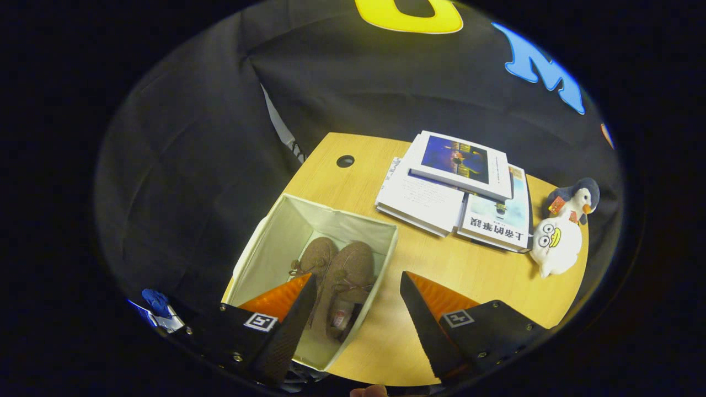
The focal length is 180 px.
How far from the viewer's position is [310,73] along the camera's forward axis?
47.5cm

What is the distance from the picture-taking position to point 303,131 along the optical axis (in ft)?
2.631

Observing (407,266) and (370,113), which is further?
(370,113)

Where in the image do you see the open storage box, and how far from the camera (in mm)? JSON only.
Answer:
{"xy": [265, 243], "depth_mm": 266}

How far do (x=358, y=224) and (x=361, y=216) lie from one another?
1.11 inches

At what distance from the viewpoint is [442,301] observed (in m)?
0.088

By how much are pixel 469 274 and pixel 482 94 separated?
21.26 inches

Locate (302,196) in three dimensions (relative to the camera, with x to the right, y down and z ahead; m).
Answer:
(-0.166, -0.031, 0.520)

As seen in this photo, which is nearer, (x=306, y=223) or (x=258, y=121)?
(x=306, y=223)

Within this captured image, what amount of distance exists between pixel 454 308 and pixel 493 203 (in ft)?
1.126

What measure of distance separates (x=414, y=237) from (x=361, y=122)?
0.505m

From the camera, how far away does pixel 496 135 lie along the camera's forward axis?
40.1 cm

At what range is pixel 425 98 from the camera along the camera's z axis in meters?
0.427

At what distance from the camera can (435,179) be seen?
1.210 feet

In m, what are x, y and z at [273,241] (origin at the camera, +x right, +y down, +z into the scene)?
(-0.148, 0.071, 0.285)

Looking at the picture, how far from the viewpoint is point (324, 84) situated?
506 mm

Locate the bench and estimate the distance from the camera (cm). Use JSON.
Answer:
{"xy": [442, 264], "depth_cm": 34.0}

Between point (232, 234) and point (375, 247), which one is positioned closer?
point (375, 247)

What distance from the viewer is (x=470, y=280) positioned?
0.303m
